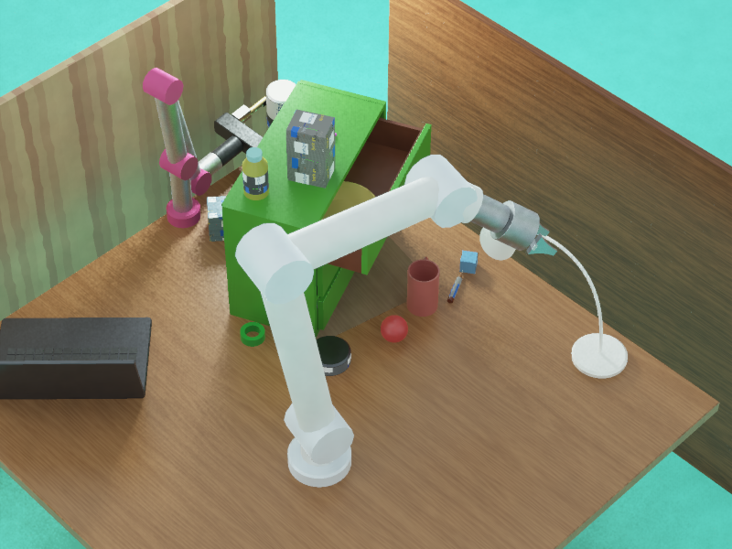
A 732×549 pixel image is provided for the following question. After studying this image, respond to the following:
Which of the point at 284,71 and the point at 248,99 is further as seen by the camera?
the point at 284,71

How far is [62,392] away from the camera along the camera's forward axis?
3517 millimetres

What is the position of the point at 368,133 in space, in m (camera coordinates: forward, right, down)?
(3.627, 0.005, -0.288)

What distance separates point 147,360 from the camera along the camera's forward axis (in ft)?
11.837

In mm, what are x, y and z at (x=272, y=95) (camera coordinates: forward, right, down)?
(3980, -210, -400)

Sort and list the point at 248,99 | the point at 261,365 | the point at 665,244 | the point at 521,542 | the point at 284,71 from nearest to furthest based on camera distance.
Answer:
1. the point at 521,542
2. the point at 261,365
3. the point at 665,244
4. the point at 248,99
5. the point at 284,71

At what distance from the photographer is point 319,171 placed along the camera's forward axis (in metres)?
3.485

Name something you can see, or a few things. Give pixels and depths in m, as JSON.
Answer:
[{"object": "can", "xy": [334, 354], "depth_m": 3.588}, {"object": "laptop", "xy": [74, 347], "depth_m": 3.628}]

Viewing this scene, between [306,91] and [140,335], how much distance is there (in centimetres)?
61.4

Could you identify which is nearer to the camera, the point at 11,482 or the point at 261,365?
the point at 261,365

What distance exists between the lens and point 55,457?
3.451m

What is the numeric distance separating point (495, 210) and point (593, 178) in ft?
2.189

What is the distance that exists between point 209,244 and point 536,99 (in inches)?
30.84

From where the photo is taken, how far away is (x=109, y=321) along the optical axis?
367.7 centimetres

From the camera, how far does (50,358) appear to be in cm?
360.6

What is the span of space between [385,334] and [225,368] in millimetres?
333

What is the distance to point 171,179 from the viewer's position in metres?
3.803

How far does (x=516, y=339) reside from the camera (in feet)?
12.029
